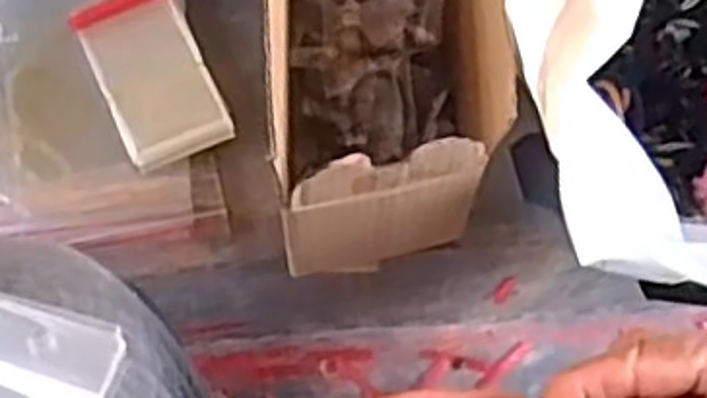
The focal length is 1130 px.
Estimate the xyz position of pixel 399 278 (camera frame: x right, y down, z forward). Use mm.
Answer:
(30, 51, 742)

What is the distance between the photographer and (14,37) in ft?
2.37

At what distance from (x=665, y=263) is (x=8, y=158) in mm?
394

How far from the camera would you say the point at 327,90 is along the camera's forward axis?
68.5 centimetres

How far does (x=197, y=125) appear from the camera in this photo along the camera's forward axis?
709 mm

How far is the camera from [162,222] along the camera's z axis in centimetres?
68.7

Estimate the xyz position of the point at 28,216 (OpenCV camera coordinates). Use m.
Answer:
(-0.194, 0.010, 0.686)

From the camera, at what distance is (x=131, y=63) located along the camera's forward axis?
721mm

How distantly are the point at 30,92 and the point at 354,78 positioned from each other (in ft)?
0.68

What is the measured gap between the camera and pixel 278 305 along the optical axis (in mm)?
766

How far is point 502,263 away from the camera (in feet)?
2.41

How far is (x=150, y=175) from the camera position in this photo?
0.70m

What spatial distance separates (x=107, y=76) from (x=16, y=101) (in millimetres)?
58

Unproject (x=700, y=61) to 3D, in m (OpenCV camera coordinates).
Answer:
(0.215, -0.085, 0.691)

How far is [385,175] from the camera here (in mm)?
544
